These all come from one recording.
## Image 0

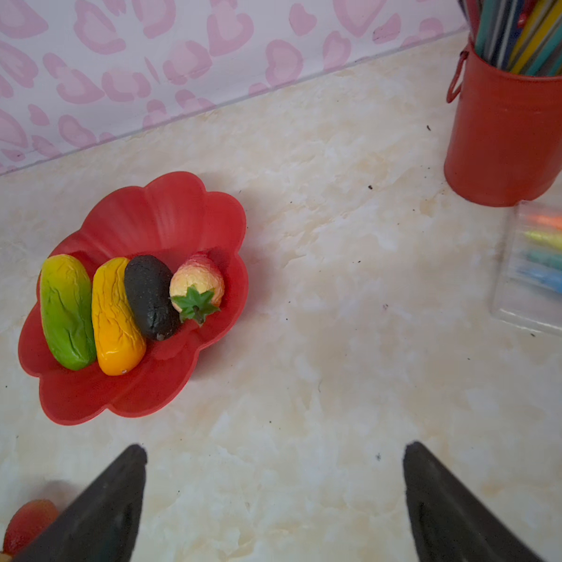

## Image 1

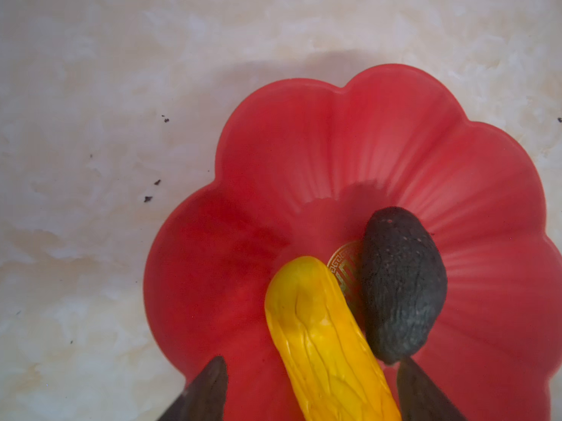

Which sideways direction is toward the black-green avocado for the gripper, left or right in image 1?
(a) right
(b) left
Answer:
a
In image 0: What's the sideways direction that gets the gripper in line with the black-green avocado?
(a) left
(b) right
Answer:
a
